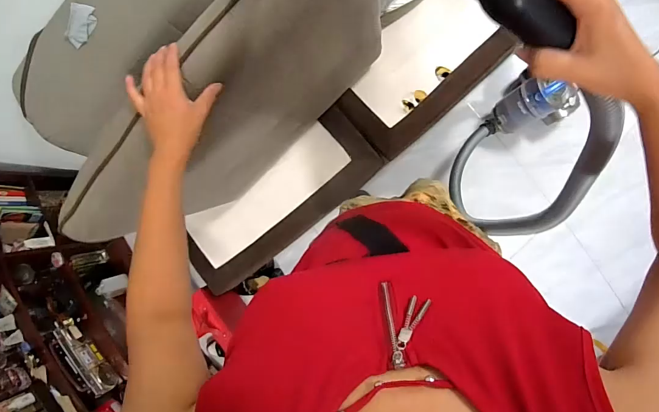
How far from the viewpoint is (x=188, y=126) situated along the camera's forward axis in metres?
0.473

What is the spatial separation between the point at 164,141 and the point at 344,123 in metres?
0.845

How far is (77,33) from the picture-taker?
2.681ft

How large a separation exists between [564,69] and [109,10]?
43.25 inches

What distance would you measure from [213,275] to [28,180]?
3.260 ft

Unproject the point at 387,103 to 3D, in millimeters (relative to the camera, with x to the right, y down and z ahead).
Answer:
(187, -331, 1172)

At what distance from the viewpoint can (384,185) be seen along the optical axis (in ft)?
4.301

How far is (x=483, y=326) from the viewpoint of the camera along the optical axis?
262mm

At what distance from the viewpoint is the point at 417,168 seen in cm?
132.6

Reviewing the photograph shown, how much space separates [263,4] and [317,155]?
2.514 feet

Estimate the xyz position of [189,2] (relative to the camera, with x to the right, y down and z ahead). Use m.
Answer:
(-0.389, -0.529, 0.847)

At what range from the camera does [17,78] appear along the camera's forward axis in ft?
2.853

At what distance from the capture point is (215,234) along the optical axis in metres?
1.349

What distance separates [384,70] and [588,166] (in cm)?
88.5

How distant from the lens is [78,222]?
57.8 cm

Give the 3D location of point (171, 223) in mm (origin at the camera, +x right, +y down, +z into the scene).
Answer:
(-197, 29, 442)

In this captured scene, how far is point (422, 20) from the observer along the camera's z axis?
113.4 cm

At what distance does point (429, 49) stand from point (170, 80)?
0.950 meters
